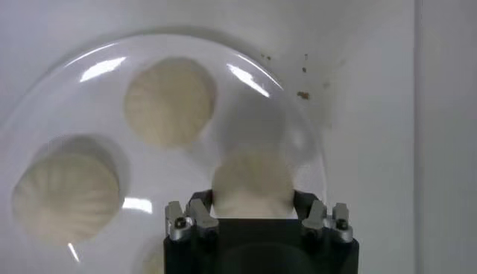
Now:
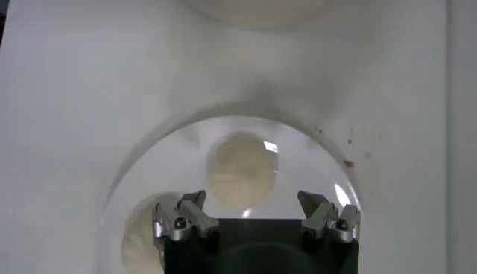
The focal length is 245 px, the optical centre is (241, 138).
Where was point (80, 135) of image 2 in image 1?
out of view
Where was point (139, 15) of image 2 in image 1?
out of view
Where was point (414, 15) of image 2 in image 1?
out of view
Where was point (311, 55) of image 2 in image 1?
out of view
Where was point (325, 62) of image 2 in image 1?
out of view
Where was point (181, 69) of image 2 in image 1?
out of view
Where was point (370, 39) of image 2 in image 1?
out of view
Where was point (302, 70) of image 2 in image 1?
out of view
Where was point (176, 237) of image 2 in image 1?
on the gripper
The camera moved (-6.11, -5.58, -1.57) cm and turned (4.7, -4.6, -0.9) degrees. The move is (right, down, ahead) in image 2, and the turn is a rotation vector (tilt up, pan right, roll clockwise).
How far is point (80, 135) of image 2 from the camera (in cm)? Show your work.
In image 1: out of view, so can't triangulate
Depth ≈ 27.9 cm
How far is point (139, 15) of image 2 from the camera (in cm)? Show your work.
In image 1: out of view, so can't triangulate
Depth ≈ 29.7 cm
